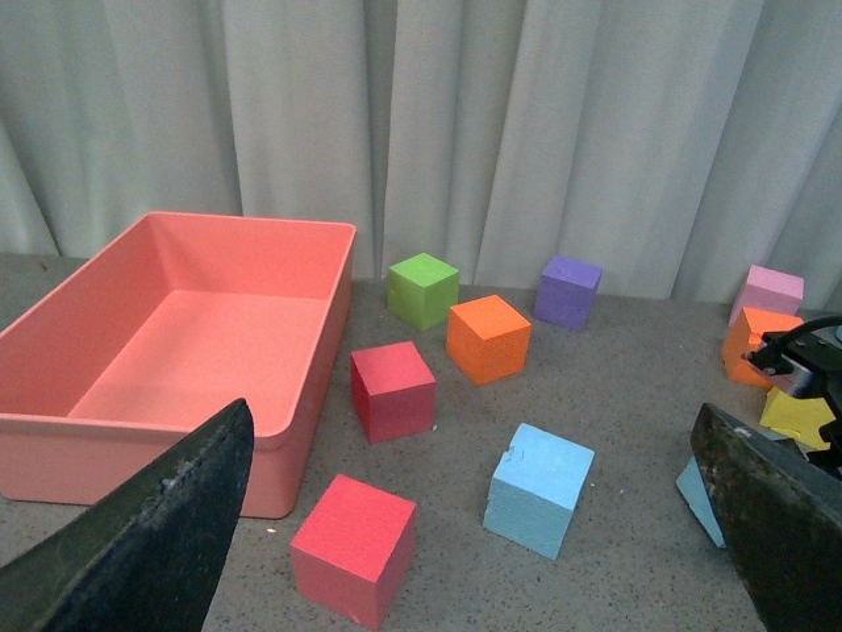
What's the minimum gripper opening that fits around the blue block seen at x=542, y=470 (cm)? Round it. About 6 cm across.
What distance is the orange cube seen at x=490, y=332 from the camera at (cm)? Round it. 51 cm or so.
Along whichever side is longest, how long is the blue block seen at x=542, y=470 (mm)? Roughly 82 mm.
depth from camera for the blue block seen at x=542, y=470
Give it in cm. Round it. 37 cm.
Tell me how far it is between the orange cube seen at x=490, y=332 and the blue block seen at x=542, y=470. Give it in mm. Somewhere around 172 mm.
